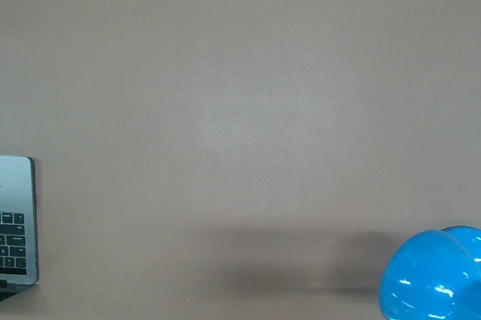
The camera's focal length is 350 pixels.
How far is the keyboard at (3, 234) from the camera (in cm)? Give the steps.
Real size ≈ 10.3 cm
Endpoints: (3, 212), (3, 273)
Size in pixels = 273 − 212 = 61 px
Distance from the camera = focal length × real size / size in pixels = 350 × 10.3 / 61 = 59.1 cm
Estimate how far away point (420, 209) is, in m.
0.563
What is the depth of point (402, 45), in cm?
53.1
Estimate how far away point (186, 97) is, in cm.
54.3
